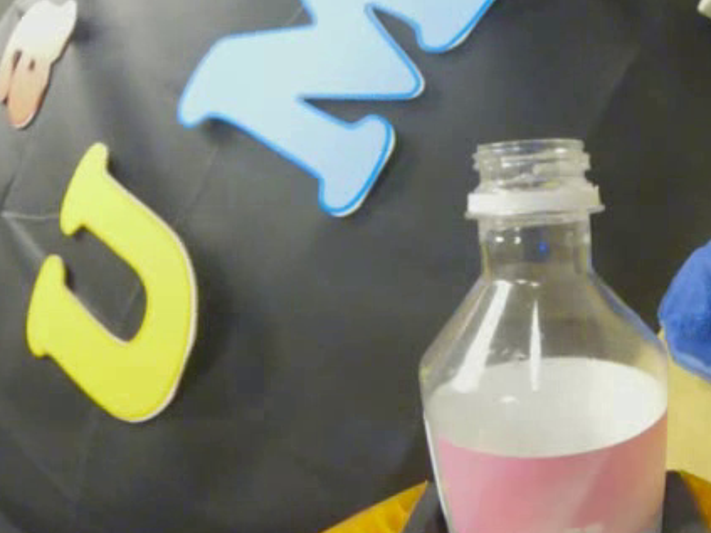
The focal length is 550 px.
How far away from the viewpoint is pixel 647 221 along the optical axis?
481 mm

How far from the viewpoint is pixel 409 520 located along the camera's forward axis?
12.3cm

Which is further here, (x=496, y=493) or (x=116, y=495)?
(x=116, y=495)

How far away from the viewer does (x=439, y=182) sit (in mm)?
526

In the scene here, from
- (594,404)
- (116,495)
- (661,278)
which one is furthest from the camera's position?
(116,495)

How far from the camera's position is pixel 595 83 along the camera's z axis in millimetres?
475

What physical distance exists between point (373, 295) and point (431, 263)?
2.80 inches

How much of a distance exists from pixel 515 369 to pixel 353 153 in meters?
0.46

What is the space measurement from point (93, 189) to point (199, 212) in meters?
0.17

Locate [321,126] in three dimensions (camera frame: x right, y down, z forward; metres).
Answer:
(-0.042, -0.163, 0.551)

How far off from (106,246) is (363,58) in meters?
0.40

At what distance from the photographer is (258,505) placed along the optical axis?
0.65m

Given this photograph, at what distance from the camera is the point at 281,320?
59.1 cm

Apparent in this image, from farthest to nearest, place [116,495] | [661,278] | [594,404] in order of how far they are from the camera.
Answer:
[116,495] → [661,278] → [594,404]

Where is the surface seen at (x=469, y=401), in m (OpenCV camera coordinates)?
(0.023, 0.033, 0.110)

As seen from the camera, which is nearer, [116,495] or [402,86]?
[402,86]

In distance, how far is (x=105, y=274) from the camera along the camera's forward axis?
2.130ft

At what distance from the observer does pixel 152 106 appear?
61.1 cm

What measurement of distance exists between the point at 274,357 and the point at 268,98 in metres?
0.32

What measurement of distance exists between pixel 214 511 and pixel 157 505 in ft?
0.37

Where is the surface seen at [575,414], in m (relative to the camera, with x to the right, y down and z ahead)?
(0.043, 0.035, 0.099)

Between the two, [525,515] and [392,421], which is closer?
[525,515]

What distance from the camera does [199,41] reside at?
579 millimetres
